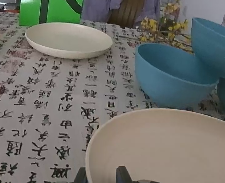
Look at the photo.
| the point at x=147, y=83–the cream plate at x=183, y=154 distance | 16.5cm |
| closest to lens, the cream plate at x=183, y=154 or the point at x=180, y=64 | the cream plate at x=183, y=154 |
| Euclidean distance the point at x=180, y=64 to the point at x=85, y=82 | 19.5cm |
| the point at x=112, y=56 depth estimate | 54.8cm |
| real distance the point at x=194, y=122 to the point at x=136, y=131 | 7.2cm |
